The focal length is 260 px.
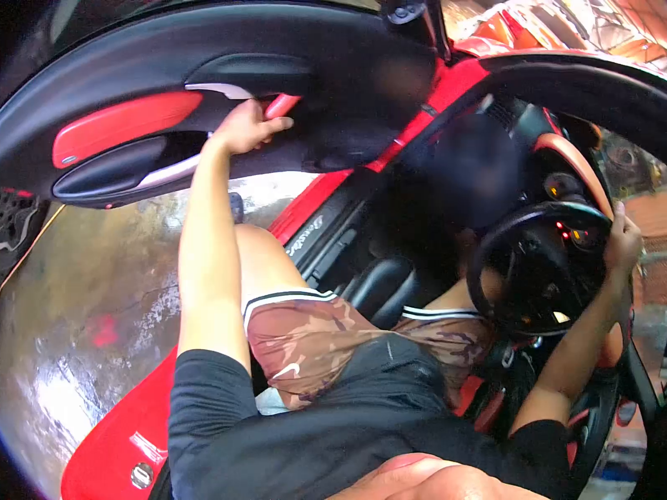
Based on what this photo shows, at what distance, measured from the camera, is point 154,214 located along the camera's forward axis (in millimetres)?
878

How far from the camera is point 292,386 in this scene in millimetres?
416

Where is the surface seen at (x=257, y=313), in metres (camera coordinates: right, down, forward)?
(-0.142, 0.117, 0.456)

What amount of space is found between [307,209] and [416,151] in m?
0.391

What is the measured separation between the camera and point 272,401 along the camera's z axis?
1.335 ft

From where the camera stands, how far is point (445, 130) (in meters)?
0.610

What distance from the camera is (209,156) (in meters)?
0.325

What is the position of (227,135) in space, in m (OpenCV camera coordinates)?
(-0.161, -0.170, 0.335)

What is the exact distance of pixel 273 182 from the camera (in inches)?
58.09

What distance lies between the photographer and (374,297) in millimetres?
668

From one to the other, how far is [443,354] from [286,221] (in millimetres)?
569

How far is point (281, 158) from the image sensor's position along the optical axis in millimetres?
553

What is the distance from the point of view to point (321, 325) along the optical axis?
48.1 centimetres

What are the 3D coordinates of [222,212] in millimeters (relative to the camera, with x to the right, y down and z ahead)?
(-155, -52, 332)
